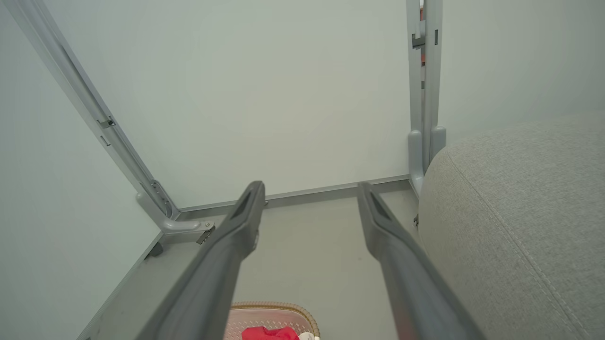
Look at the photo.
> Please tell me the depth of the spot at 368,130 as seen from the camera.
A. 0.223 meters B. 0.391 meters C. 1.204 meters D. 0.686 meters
D.
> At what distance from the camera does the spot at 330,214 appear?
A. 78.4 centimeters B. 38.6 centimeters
A.
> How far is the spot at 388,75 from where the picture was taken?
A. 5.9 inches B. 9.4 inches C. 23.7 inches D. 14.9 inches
C.
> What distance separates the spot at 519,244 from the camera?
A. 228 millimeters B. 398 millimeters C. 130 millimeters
A.
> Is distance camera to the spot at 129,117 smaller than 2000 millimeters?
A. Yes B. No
A.
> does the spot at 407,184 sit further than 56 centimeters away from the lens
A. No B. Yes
B.
